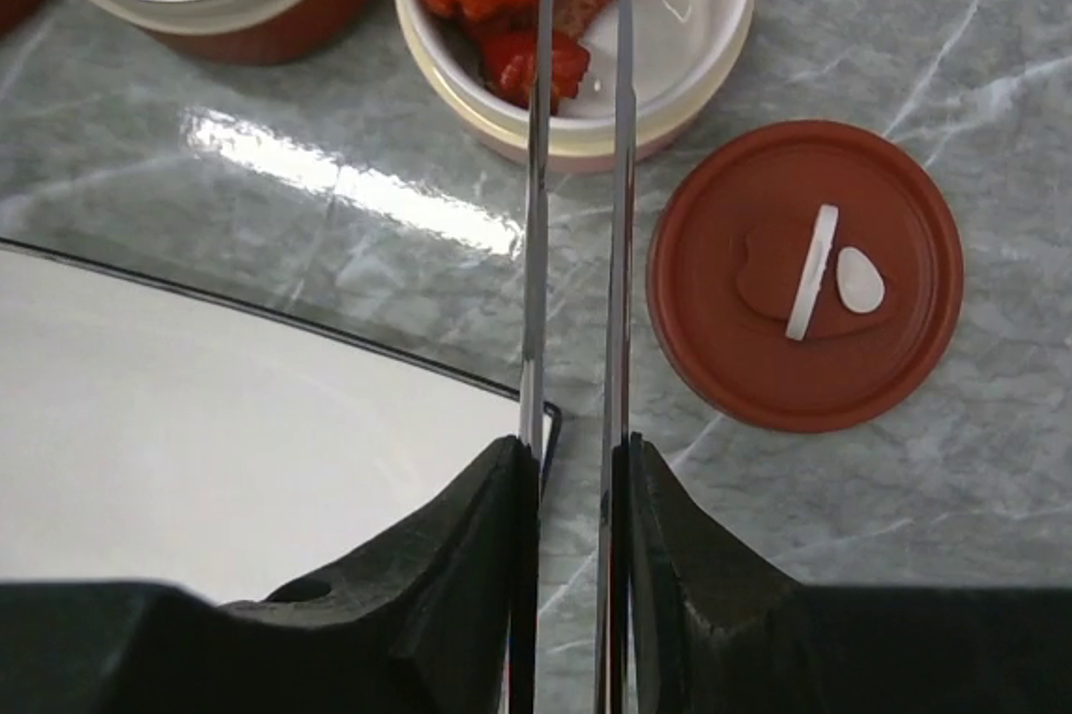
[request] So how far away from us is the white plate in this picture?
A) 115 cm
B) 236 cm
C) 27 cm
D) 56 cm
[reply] C
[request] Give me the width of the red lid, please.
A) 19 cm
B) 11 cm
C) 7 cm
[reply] B
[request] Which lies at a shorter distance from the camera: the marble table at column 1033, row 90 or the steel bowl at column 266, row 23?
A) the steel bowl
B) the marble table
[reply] A
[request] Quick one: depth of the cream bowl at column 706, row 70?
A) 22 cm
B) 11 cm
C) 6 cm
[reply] A
